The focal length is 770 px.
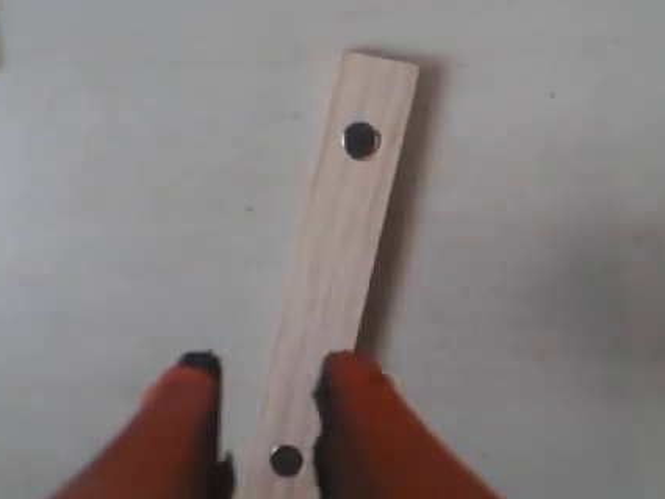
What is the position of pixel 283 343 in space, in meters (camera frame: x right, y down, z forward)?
(-0.011, 0.022, 0.180)

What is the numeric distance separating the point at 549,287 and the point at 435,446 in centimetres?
8.9

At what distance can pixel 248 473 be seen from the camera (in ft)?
0.613

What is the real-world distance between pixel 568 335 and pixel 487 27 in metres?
0.069

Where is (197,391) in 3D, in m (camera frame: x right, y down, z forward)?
(-0.018, 0.019, 0.106)

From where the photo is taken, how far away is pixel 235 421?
0.608ft

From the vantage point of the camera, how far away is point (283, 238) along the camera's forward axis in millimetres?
176

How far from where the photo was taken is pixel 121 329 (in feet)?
0.600

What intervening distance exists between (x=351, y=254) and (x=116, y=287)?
2.22 inches

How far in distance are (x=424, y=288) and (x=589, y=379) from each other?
0.132 feet

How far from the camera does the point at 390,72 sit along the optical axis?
0.166 meters

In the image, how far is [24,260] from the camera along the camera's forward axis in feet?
0.596

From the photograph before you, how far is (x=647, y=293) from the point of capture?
0.563 ft

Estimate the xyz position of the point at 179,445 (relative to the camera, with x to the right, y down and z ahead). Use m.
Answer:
(-0.019, 0.024, 0.094)

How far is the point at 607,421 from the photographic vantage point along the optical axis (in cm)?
17.8

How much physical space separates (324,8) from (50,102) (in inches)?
2.63

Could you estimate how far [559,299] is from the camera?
17.3 centimetres

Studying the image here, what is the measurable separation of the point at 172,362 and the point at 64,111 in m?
0.064
